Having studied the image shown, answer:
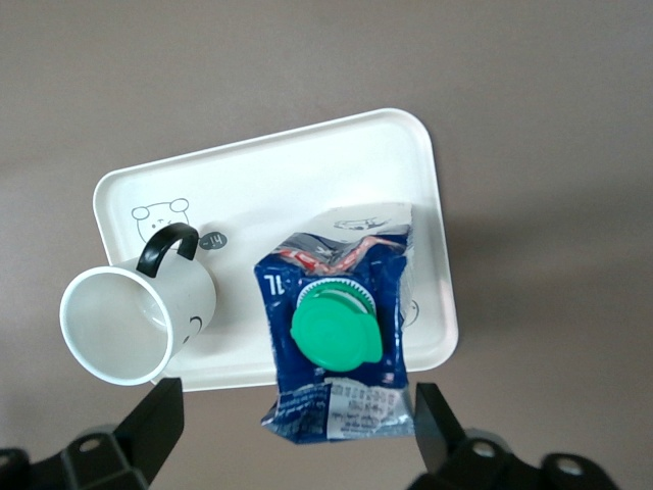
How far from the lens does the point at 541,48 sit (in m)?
0.290

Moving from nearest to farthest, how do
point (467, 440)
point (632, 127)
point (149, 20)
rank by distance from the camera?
point (467, 440) → point (632, 127) → point (149, 20)

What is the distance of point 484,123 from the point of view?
30.7cm

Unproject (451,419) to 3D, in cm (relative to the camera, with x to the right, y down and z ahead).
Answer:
(3.7, 5.3, 12.0)

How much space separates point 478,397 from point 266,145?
291mm

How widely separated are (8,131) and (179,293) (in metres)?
0.257

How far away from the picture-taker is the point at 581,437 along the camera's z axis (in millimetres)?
345

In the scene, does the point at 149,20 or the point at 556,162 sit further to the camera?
the point at 149,20

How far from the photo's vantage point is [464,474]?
0.095 meters

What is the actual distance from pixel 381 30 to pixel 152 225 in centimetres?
26.3

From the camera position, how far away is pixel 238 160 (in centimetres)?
34.4

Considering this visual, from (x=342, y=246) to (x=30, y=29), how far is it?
377 mm

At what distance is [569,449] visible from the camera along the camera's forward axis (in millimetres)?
349

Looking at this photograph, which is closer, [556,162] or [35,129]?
[556,162]

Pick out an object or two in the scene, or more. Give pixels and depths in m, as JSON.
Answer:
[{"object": "green cap", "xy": [337, 328], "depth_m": 0.147}]

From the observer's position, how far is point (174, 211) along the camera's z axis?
1.197 ft

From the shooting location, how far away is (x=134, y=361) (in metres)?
0.325

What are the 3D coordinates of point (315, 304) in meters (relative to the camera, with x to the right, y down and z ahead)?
(-0.005, 0.022, 0.147)
